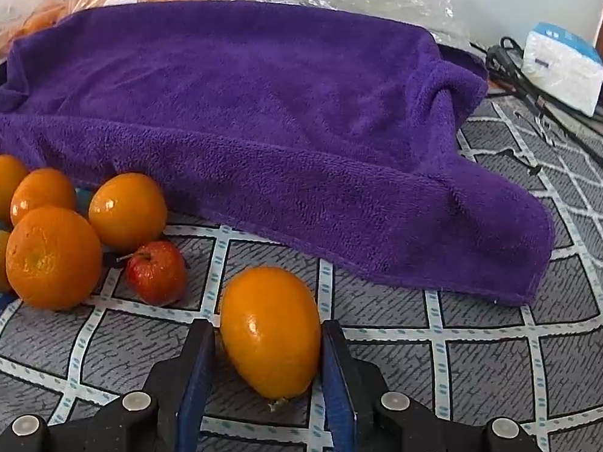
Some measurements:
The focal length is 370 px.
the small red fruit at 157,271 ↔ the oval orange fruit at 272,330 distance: 0.047m
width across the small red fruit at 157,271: 0.022m
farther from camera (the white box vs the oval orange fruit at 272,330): the white box
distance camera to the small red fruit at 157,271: 0.125m
